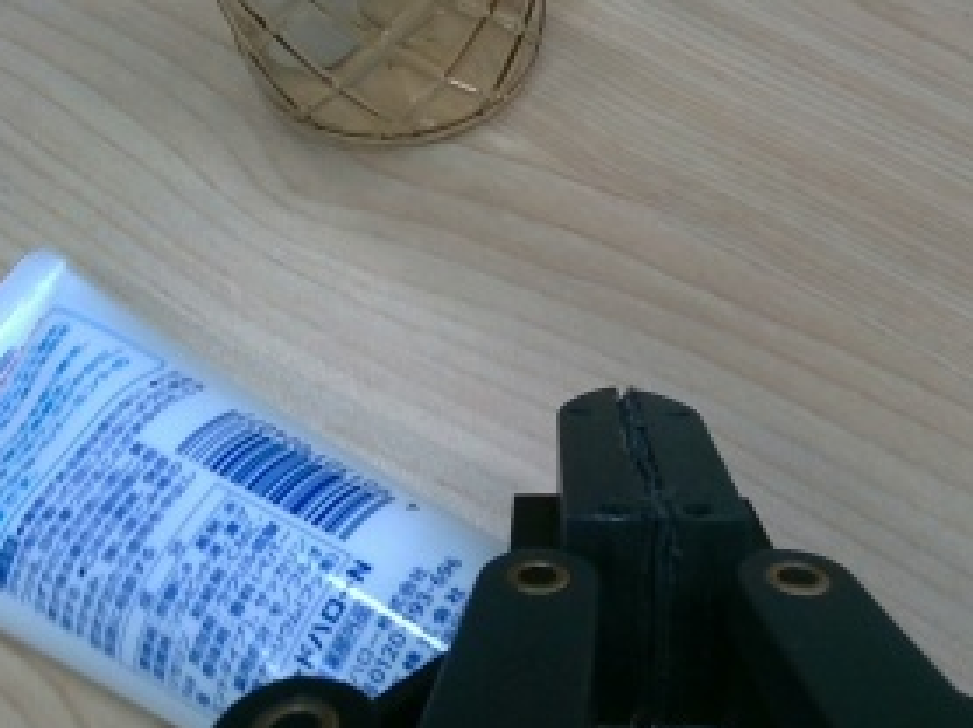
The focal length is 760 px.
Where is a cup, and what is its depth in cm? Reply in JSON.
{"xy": [393, 64], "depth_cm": 15.4}
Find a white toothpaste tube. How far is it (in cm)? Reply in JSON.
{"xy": [68, 484], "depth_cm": 11.9}
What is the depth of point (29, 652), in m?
0.123
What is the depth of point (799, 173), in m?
0.171
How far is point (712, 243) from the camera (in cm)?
16.2
